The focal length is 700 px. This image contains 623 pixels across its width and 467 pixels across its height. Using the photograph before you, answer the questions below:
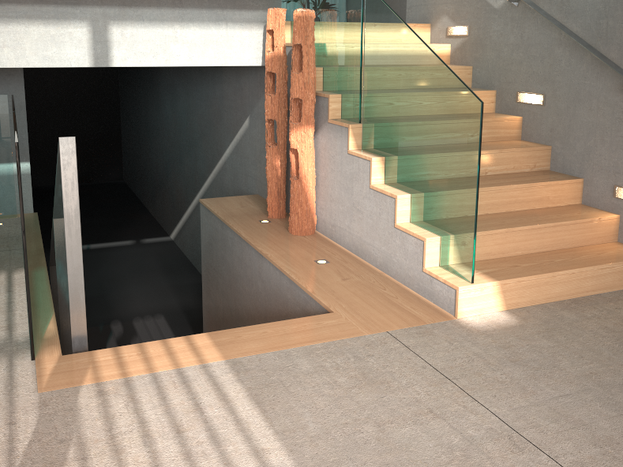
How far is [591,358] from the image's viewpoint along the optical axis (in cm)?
321

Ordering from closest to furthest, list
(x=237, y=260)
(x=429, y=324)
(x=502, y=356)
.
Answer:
(x=502, y=356)
(x=429, y=324)
(x=237, y=260)

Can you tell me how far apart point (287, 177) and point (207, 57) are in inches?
45.8

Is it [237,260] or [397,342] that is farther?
[237,260]

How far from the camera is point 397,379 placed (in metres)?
3.00

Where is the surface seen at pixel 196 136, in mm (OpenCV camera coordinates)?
(-1406, -1181, 8451)

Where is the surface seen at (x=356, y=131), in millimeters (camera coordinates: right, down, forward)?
(298, -677, 4578)

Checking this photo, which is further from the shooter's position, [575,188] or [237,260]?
[237,260]

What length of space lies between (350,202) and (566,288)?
1.48 meters

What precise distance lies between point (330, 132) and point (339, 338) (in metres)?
1.89

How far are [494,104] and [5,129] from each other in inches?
149

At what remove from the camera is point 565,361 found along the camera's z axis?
317cm

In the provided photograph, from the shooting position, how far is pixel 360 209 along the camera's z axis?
4.55m

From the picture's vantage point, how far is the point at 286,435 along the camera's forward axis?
2.59m

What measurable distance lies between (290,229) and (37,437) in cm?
285

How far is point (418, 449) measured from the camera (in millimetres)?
2509

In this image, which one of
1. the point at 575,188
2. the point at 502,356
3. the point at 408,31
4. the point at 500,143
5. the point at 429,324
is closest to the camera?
the point at 502,356

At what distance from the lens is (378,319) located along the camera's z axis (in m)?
3.62

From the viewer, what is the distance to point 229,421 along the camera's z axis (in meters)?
2.67

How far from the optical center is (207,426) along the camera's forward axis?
2641 mm

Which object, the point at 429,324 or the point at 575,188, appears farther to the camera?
the point at 575,188

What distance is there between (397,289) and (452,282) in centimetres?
47

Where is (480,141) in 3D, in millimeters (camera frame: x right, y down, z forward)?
(841, -458, 3445)
